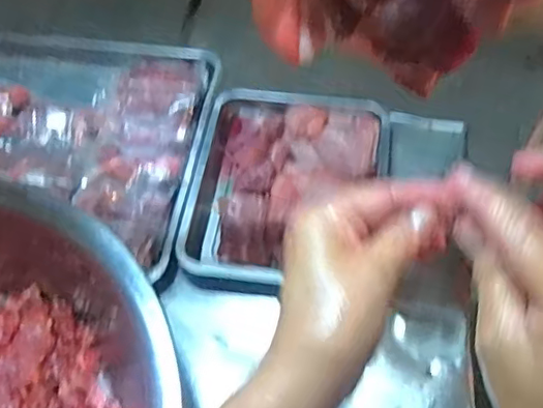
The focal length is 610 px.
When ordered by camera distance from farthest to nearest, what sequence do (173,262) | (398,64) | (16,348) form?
(173,262), (16,348), (398,64)

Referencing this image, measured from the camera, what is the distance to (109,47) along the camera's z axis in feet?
3.185

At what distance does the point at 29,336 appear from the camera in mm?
705

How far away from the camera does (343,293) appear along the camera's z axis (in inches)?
11.20

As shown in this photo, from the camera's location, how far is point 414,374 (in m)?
0.720

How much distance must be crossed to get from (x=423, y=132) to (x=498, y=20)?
50.4 centimetres

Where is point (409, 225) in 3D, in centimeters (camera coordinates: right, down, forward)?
(7.3, 1.1, 32.3)

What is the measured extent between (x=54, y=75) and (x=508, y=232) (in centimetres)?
87.1

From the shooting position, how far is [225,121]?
0.892 metres

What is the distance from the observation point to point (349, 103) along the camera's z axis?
90.4cm

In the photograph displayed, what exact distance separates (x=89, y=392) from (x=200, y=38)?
64.81 inches

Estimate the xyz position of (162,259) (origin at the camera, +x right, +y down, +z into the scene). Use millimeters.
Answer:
(-134, 67, 760)

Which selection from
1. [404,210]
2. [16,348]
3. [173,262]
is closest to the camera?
[404,210]

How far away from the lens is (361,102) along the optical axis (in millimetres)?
898

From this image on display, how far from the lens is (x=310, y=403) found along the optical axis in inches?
10.88

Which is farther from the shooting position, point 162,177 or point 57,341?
point 162,177

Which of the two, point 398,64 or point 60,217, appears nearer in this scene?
point 398,64

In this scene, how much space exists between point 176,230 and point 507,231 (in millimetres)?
566

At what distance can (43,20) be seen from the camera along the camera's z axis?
2239 mm

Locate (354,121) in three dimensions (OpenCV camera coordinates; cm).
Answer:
(11.7, -11.7, 85.7)

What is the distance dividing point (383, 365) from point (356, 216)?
1.515 ft

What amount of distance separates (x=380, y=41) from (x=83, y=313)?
482 millimetres
